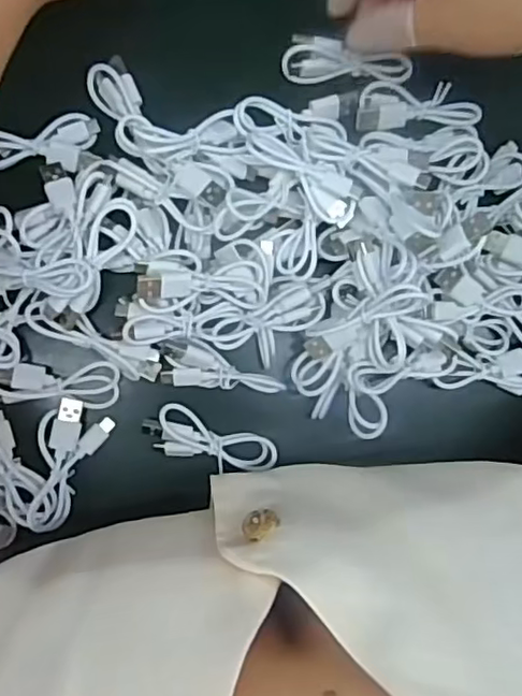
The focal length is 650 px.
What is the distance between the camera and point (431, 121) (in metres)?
0.390

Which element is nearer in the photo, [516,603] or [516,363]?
[516,603]

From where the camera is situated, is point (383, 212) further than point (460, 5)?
Yes

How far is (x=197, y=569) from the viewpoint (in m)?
0.253

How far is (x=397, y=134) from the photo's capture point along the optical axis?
1.278 ft

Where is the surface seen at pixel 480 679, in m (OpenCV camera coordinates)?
(0.067, 0.101, 0.194)

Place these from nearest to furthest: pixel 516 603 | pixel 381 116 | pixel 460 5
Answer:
1. pixel 516 603
2. pixel 460 5
3. pixel 381 116

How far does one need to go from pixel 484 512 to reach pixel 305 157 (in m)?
0.207

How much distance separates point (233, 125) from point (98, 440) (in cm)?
19.0

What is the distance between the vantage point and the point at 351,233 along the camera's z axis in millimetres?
370

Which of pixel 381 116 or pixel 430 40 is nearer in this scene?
pixel 430 40

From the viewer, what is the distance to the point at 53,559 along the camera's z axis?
0.263m

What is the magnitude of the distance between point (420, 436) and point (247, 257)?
203 millimetres

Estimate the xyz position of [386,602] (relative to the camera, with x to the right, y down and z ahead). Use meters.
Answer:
(0.043, 0.088, 0.221)

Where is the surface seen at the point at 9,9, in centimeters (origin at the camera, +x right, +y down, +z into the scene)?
(-10.9, -14.6, 28.9)

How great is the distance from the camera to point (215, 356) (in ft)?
1.204

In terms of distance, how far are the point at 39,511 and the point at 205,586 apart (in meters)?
0.155

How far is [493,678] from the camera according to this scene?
0.194 meters

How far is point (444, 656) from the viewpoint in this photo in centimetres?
20.2

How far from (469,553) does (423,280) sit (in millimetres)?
166

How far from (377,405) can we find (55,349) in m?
0.183

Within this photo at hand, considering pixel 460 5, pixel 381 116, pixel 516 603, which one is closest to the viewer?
pixel 516 603

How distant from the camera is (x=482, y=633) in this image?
20.9cm
